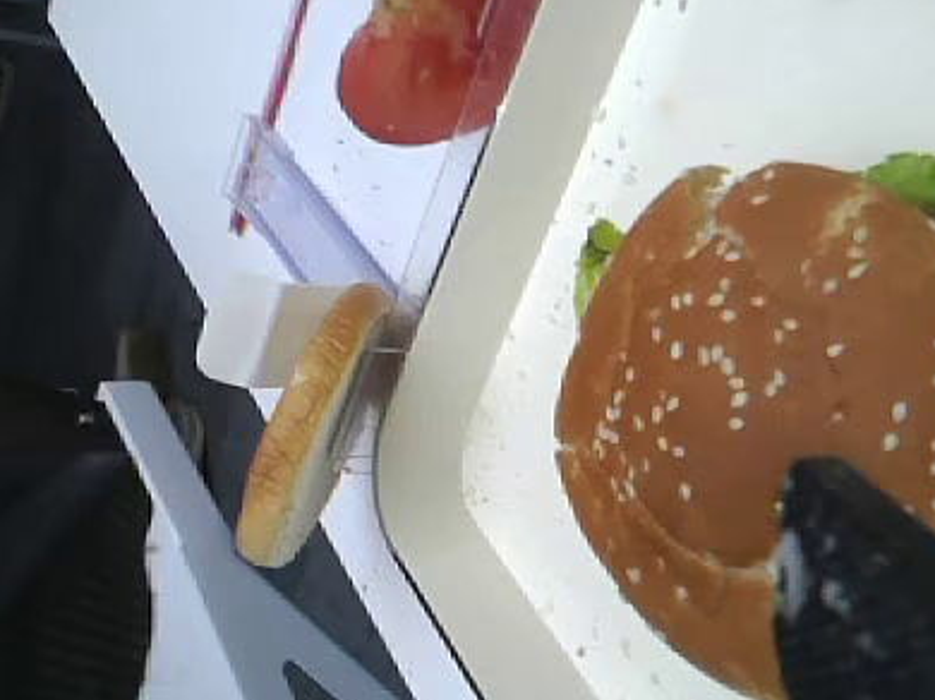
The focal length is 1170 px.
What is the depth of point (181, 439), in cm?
52.2
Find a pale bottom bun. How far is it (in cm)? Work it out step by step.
Position in the image: (296, 468)
Endpoints: (263, 564), (356, 287)
Apparent span = sqrt((356 - 263)^2 + (564 - 287)^2) = 292 px
True span: about 8.0 cm
Depth = focal length * true span / apparent span = 1170 * 8.0 / 292 = 32.1 cm
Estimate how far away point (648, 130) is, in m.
0.292
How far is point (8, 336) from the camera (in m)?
3.378
